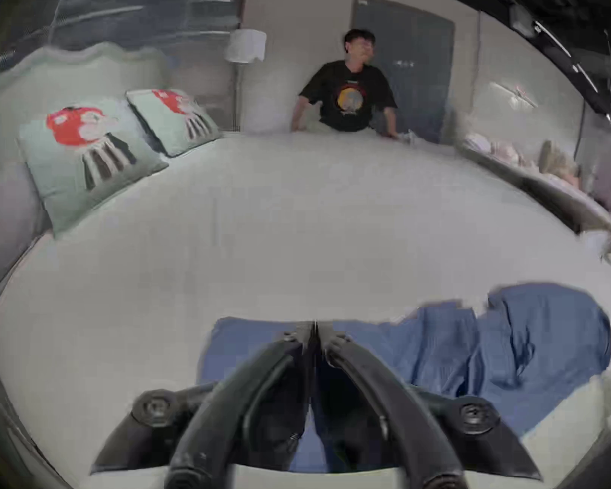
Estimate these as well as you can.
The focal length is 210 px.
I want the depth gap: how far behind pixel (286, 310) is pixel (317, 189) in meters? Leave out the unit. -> 0.224
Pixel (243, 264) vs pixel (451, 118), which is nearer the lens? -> pixel (243, 264)
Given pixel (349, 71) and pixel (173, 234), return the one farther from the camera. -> pixel (349, 71)
